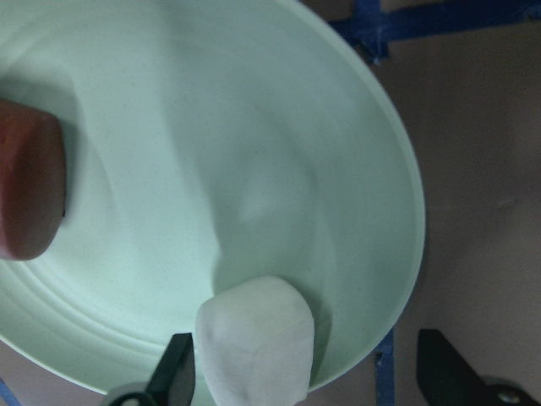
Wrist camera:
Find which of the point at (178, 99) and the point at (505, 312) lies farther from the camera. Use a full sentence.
As for the point at (178, 99) and the point at (505, 312), the farther away is the point at (505, 312).
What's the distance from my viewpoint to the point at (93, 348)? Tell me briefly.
The camera depth at the point at (93, 348) is 0.20m.
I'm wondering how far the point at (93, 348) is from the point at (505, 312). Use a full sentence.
The distance separating the point at (505, 312) and the point at (93, 348) is roughly 0.20m.
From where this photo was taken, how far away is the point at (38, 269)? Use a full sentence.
Along the camera's viewing axis, the point at (38, 269) is 0.19m out.
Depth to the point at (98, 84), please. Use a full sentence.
The point at (98, 84) has a depth from the camera of 0.15m.
